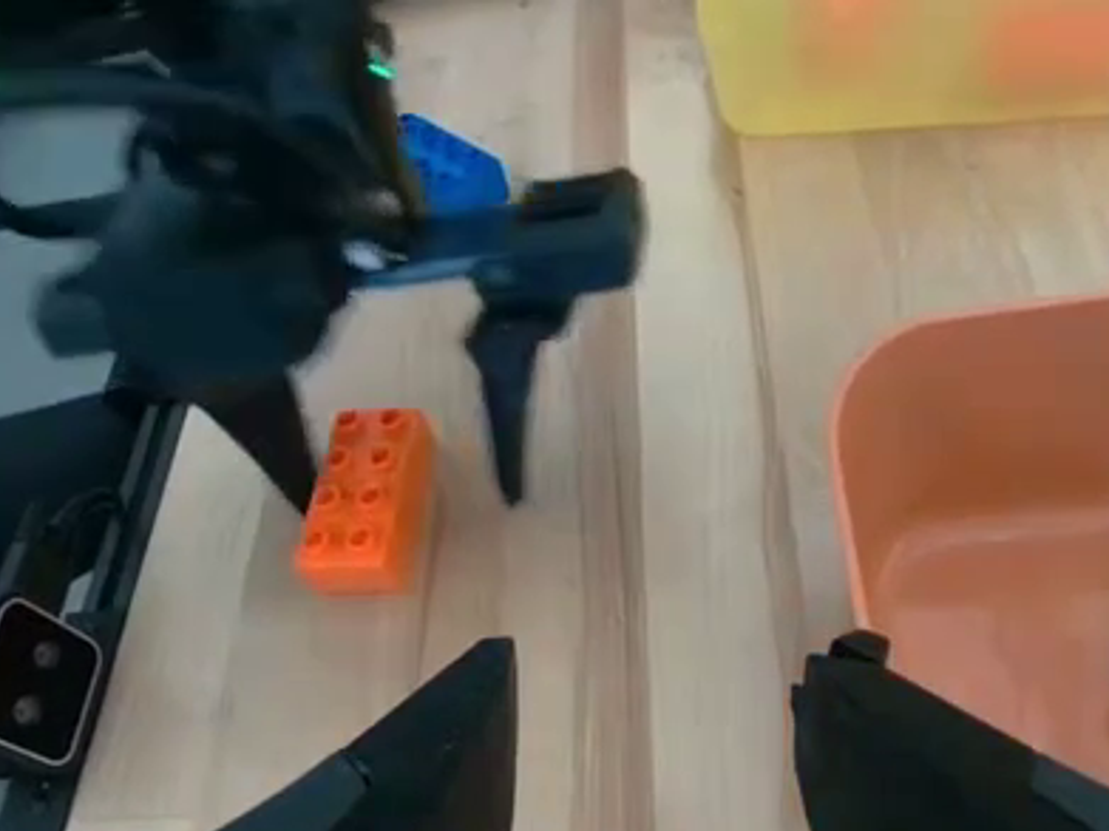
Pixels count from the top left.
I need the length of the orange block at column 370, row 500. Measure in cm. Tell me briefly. It measures roughly 6.6 centimetres.
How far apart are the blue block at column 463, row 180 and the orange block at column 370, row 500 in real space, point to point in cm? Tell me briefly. Estimated: 15.7 centimetres.
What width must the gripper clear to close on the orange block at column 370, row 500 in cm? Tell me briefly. Best guess: 3.8 centimetres.
